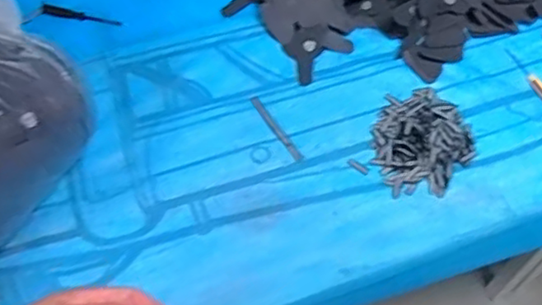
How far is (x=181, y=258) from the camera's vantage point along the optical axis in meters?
0.932

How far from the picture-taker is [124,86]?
3.548 feet

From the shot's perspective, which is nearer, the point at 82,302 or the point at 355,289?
the point at 82,302

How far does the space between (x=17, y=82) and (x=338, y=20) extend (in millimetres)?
489

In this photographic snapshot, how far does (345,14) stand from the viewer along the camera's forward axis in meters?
1.066

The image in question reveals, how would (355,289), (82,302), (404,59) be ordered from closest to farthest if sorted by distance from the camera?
(82,302) → (355,289) → (404,59)

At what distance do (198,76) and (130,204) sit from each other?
239 millimetres

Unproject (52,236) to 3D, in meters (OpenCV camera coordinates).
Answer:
(-0.294, 0.113, 0.961)

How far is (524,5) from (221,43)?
21.16 inches

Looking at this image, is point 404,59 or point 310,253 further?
point 404,59

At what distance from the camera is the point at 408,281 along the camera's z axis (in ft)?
3.032

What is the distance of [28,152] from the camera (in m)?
0.871

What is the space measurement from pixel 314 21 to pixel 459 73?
26.1 centimetres

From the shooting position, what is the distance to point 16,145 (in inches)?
33.56

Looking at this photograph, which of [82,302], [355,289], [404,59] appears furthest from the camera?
[404,59]

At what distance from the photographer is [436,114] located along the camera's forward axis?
0.973 metres

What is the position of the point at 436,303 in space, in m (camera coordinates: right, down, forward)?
(0.414, 0.373, 1.559)

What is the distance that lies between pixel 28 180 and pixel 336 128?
1.413ft

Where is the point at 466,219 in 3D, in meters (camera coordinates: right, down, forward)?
(0.284, 0.098, 0.896)

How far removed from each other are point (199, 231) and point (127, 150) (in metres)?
0.184

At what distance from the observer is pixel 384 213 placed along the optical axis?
0.919 metres

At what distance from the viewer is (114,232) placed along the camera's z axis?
96.2 centimetres
